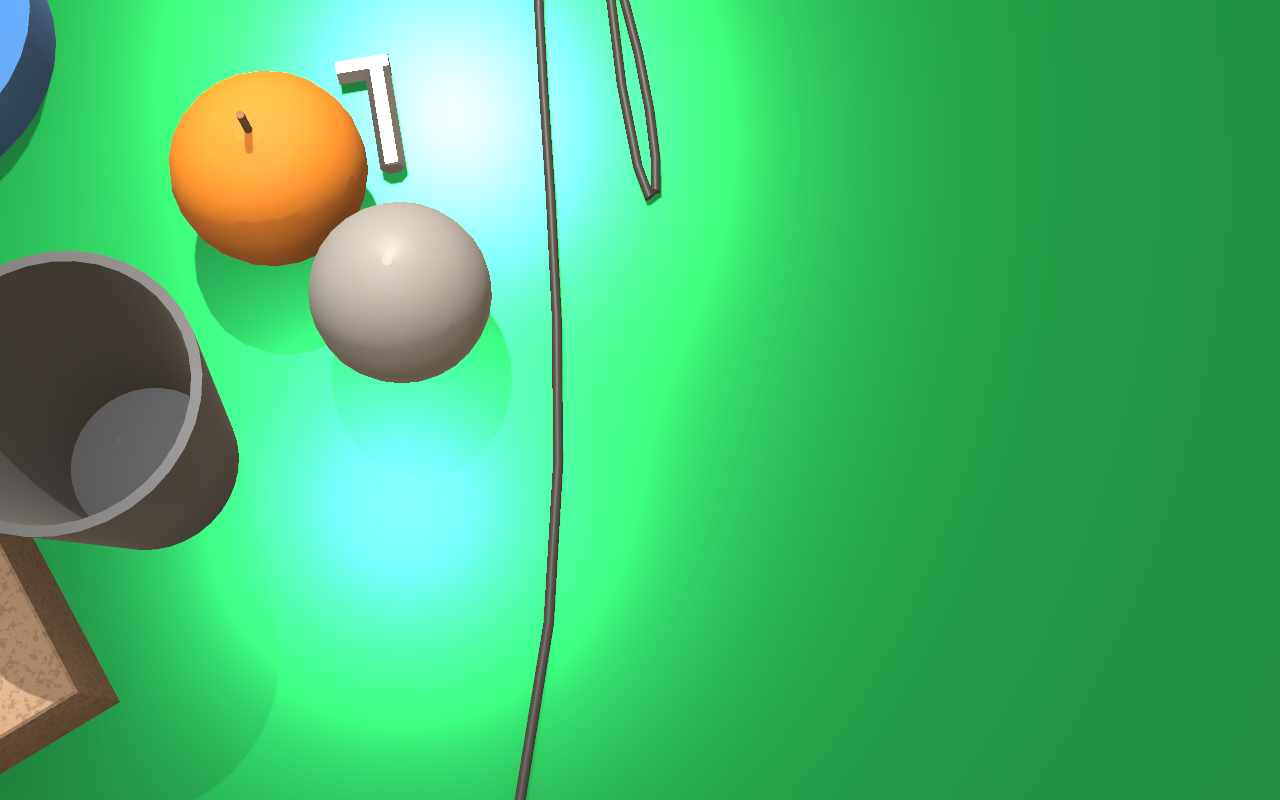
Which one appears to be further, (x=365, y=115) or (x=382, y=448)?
(x=365, y=115)

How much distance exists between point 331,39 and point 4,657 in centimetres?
23.4

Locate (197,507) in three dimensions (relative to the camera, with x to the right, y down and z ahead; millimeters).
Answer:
(-132, 32, 446)

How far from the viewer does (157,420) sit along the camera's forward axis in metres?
0.48

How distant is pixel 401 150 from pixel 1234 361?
0.29 m

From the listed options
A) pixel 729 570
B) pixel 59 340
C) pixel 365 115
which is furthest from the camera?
pixel 365 115

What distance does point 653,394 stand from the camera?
48.9cm

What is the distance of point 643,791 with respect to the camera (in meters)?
0.46

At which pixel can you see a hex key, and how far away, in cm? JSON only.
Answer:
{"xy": [379, 106], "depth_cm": 50.8}

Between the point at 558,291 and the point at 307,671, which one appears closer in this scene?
the point at 307,671

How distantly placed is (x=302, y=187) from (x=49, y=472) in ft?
0.39

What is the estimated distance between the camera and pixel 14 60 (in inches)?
19.41

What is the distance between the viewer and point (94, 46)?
1.710ft

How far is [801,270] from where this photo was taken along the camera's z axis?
0.50 metres

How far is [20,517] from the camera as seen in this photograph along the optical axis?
41.2 cm

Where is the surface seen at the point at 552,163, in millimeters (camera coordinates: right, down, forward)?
(-30, -81, 508)

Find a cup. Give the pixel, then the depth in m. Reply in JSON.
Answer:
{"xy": [105, 408], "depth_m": 0.482}

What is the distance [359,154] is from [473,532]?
12.5cm

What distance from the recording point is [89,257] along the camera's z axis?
40.7 cm
